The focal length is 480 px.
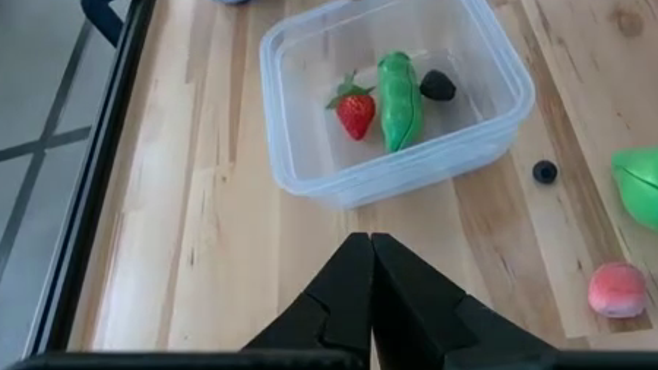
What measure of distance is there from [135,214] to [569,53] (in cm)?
37.9

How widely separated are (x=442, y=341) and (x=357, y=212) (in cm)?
28.4

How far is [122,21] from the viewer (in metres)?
0.614

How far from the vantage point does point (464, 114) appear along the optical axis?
35.3 centimetres

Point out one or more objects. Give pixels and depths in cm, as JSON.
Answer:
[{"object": "strawberry", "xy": [354, 113], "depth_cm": 36.4}]

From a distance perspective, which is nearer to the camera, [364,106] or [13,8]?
[364,106]

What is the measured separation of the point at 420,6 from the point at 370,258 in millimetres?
330

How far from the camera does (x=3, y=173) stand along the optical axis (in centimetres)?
217.4

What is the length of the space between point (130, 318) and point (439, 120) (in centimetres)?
28.0

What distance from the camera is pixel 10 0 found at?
3.147 m

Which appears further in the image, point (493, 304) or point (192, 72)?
point (192, 72)

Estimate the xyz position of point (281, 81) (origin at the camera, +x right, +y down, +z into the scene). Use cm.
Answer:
(-3.7, -8.1, 36.8)

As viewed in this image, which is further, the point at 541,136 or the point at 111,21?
the point at 111,21

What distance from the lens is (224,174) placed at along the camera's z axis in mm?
407

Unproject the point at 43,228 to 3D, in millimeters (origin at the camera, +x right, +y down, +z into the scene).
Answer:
(-1131, 173, 1878)

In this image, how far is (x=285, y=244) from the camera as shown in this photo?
35.1cm

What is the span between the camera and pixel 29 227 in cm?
191.3

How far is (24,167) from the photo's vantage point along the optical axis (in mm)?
2134
